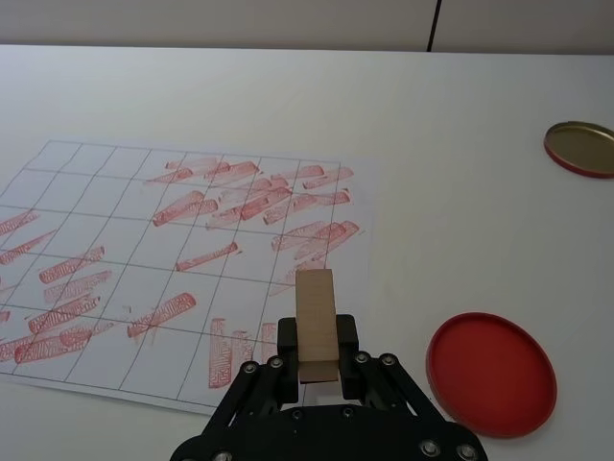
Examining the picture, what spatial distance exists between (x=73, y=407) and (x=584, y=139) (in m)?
0.417

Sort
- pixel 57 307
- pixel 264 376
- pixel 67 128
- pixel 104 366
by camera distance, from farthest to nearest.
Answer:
pixel 67 128 → pixel 57 307 → pixel 104 366 → pixel 264 376

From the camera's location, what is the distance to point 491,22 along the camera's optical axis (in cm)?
39.7

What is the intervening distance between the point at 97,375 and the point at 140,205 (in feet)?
0.419

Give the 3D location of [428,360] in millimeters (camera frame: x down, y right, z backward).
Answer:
(70, 64, -203)

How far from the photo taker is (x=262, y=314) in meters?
0.230

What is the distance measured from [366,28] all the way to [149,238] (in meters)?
0.325

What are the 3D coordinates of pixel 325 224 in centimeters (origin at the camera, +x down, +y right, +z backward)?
(-0.5, 1.2, -27.2)

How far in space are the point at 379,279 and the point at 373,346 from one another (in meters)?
0.046

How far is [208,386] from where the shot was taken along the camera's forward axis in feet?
0.668

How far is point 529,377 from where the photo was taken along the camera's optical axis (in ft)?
0.654

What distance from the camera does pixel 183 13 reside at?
0.420 m

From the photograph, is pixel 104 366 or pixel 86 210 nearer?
pixel 104 366

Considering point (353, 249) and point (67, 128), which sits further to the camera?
point (67, 128)

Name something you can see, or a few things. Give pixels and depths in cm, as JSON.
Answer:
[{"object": "paper", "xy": [145, 206], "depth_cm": 28.5}]

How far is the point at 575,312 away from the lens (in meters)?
0.228

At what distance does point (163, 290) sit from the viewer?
0.241m

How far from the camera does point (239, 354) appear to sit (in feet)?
0.705
